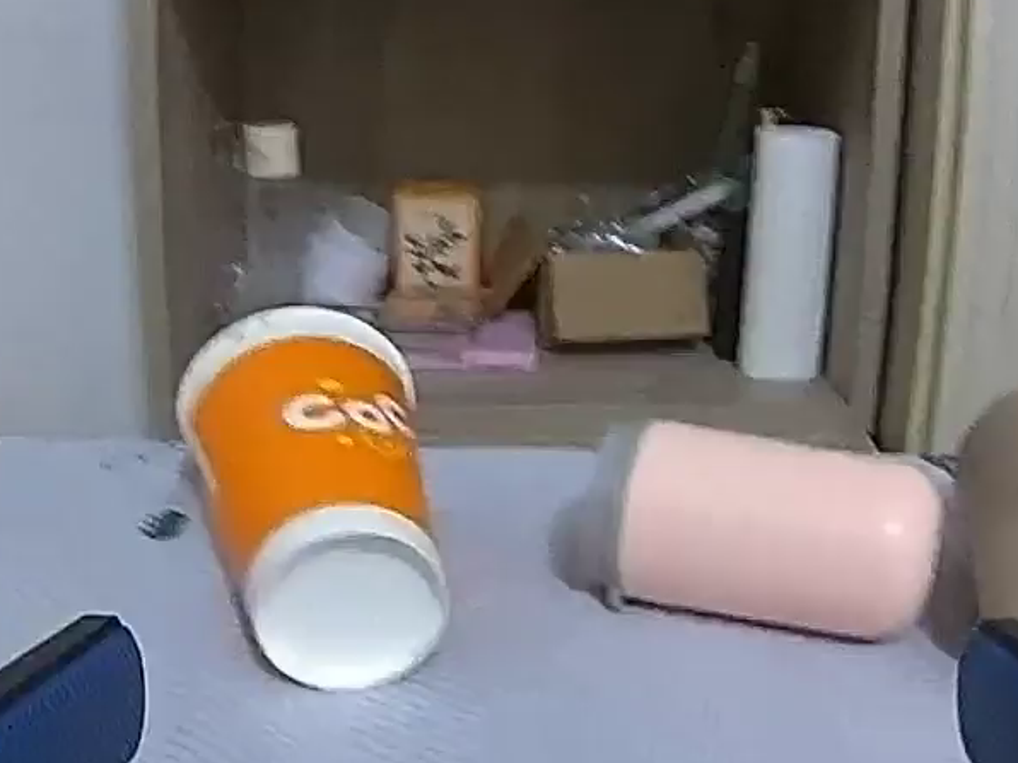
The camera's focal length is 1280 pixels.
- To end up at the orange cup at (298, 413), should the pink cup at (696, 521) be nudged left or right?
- left
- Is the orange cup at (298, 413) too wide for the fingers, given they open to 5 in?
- no
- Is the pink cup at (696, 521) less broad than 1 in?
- no
